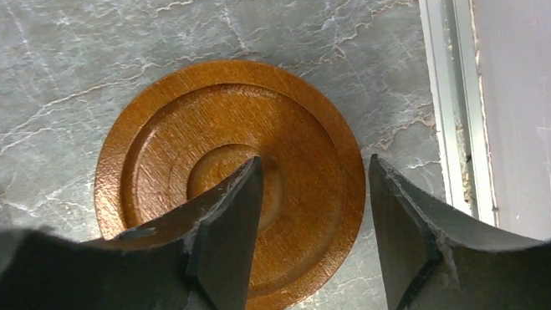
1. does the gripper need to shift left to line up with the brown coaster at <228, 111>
yes
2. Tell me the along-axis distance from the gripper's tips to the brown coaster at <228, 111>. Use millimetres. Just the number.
17
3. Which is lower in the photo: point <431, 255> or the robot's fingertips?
point <431, 255>
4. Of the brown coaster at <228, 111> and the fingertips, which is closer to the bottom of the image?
the fingertips
